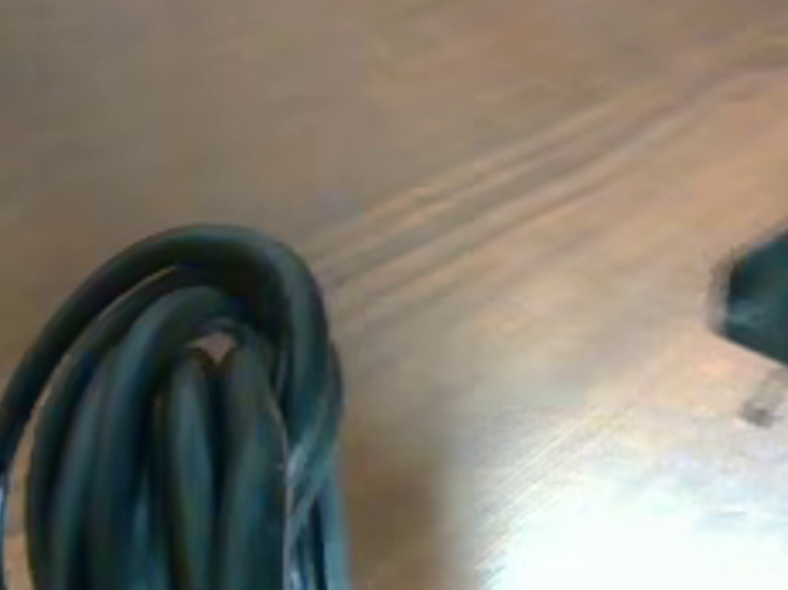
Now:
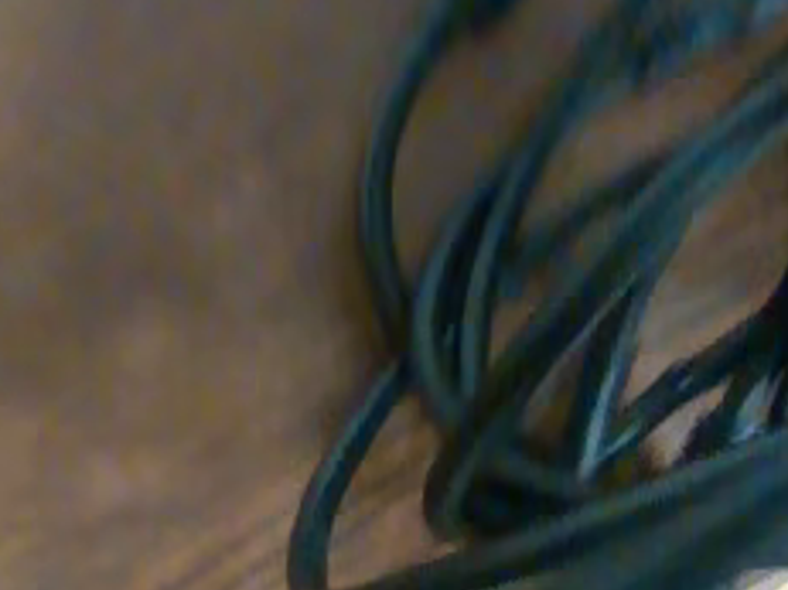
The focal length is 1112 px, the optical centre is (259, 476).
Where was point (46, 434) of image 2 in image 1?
out of view
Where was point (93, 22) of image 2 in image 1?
out of view
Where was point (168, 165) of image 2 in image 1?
out of view
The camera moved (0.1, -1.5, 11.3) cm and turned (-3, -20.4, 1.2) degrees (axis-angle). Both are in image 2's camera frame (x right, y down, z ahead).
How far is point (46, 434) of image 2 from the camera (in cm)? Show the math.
Match in image 1: out of view, so can't triangulate
Depth ≈ 18.7 cm
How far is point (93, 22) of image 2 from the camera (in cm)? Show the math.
Match in image 1: out of view, so can't triangulate
Depth ≈ 20.0 cm
